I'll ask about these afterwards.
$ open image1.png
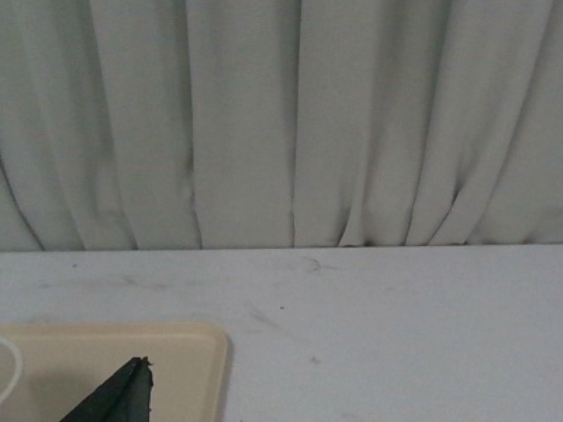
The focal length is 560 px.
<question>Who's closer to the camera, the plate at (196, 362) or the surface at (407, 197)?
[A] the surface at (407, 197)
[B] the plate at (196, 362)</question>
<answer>B</answer>
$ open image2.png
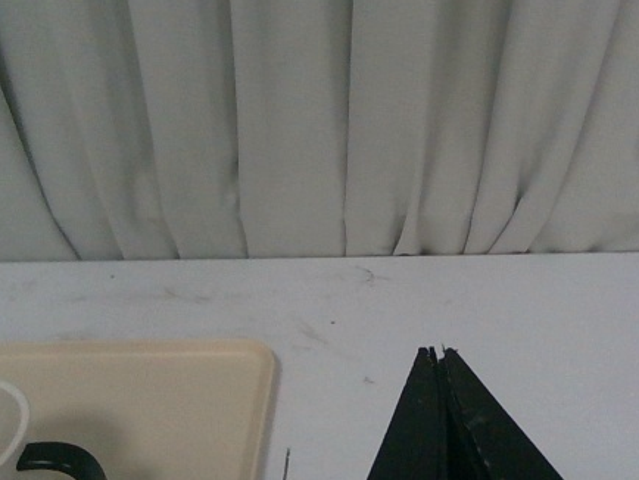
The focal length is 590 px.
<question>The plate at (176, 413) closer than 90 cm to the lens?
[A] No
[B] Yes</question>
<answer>B</answer>
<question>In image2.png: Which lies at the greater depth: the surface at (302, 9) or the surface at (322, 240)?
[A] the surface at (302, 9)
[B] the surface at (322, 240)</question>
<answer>B</answer>
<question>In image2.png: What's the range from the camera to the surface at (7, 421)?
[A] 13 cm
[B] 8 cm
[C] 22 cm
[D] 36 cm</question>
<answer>D</answer>
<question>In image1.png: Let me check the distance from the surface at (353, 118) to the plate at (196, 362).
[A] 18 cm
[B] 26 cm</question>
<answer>B</answer>
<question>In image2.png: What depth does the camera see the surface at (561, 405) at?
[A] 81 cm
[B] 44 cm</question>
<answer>B</answer>
